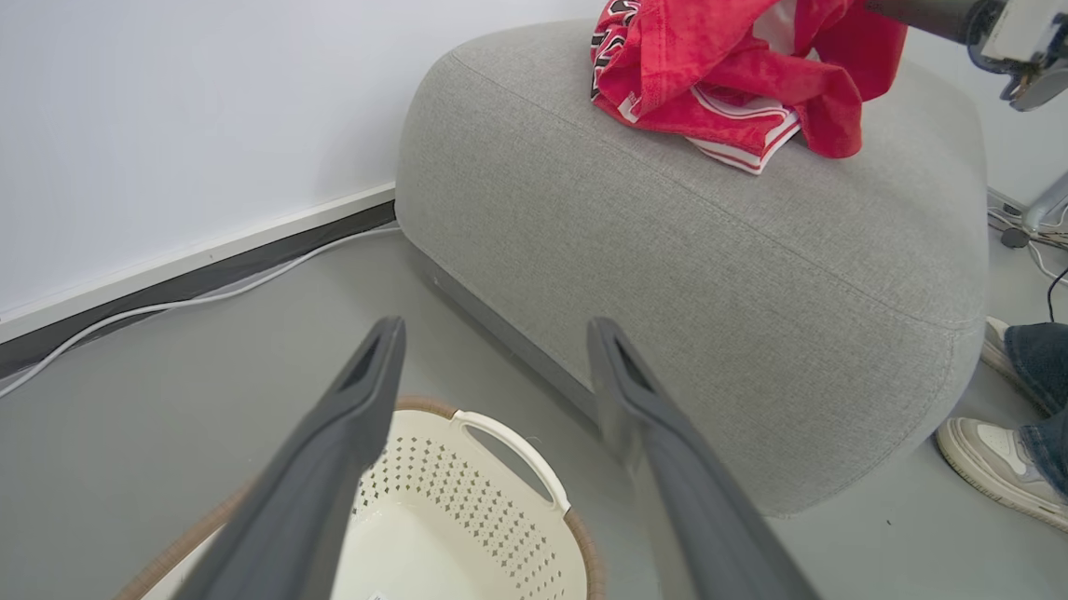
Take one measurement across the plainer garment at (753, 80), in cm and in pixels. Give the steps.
True size ≈ 20.9 cm
Edge pixels: (593, 80), (893, 80)
Size in pixels = 893 - 593 = 300 px
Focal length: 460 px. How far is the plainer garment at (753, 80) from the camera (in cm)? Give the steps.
Distance from the camera = focal length × true size / size in pixels = 460 × 20.9 / 300 = 32.0 cm
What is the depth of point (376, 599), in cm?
36.0
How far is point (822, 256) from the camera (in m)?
0.288
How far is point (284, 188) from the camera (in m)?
0.529
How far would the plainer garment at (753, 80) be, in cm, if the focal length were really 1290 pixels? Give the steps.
Distance from the camera = focal length × true size / size in pixels = 1290 × 20.9 / 300 = 89.9 cm
